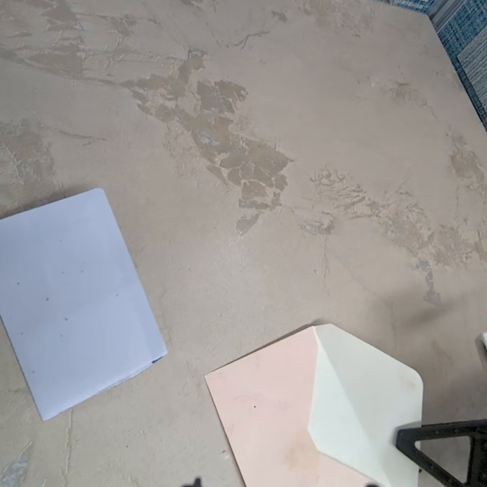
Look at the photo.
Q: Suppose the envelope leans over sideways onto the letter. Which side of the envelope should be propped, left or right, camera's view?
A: left
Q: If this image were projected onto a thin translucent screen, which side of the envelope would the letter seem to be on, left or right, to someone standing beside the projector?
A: left
